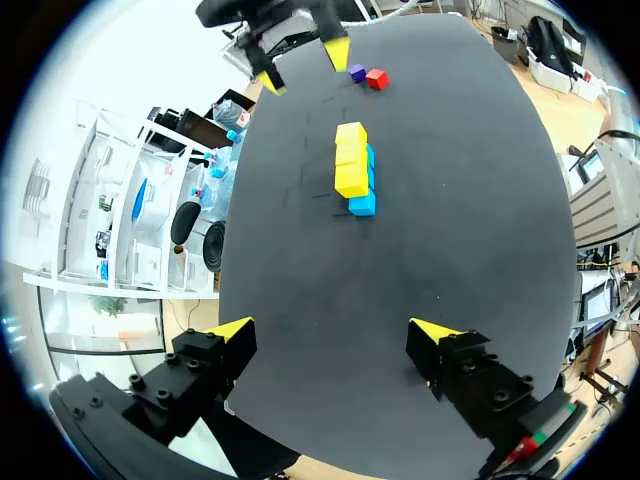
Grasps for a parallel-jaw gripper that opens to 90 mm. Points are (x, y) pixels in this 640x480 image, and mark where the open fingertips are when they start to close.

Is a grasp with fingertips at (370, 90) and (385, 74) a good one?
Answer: Yes

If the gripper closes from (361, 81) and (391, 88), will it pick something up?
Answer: Yes

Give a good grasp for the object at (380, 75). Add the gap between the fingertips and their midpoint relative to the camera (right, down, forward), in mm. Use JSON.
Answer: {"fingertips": [[365, 81], [391, 84]], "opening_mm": 61, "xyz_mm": [96, -322, 319]}

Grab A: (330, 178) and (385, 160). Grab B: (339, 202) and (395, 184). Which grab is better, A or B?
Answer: A

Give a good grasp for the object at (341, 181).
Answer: [[330, 170], [386, 160]]

